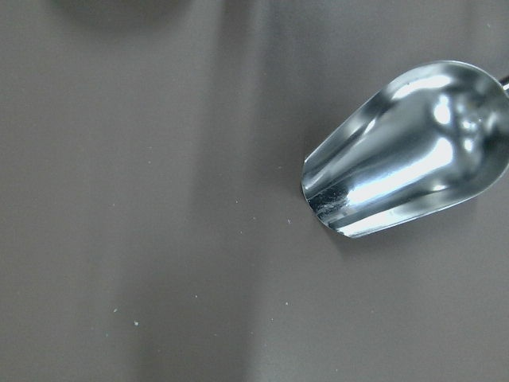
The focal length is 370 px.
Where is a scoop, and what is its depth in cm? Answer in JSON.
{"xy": [406, 146], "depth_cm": 27.2}
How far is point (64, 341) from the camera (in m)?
0.29
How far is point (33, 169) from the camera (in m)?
0.30
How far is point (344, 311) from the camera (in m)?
0.28
